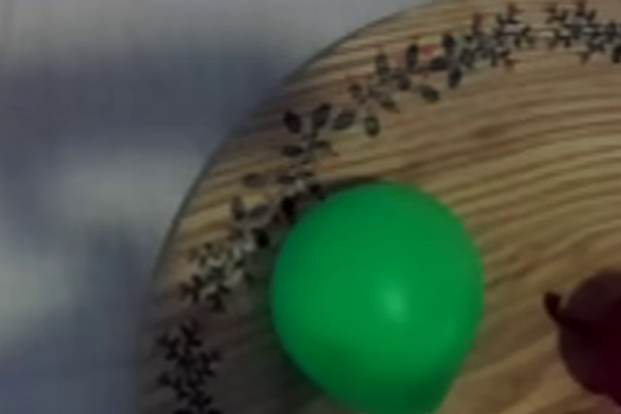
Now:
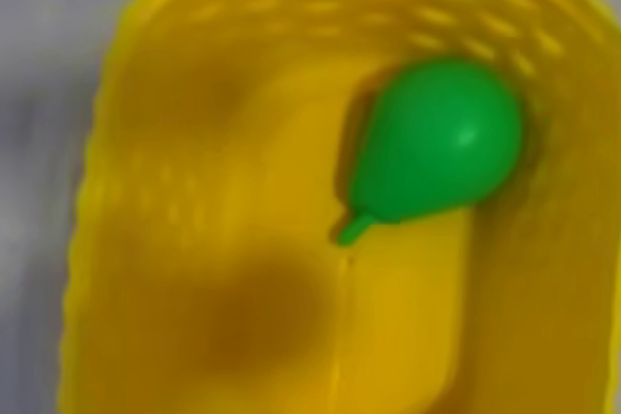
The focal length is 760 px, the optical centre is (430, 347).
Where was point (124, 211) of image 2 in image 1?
out of view
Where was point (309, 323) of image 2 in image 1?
out of view
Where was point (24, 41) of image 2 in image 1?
out of view
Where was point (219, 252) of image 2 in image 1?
out of view
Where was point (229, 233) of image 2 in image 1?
out of view
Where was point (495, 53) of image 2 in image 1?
out of view
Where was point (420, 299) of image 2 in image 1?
out of view
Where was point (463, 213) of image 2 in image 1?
out of view
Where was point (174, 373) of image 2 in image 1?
out of view
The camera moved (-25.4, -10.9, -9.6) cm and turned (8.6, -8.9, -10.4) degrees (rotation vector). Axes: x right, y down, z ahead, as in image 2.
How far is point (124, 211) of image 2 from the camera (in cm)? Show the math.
In image 1: out of view, so can't triangulate
Depth ~ 25.6 cm
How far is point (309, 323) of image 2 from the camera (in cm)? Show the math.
In image 1: out of view, so can't triangulate
Depth ~ 35.1 cm
